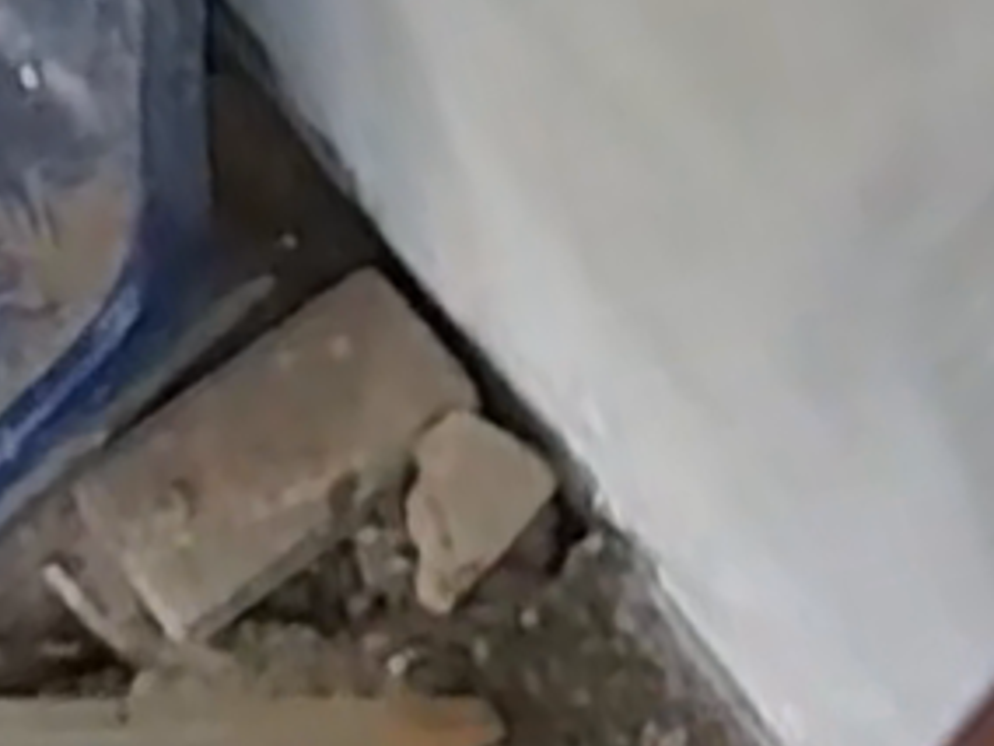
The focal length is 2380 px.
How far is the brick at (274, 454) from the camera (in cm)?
132.0
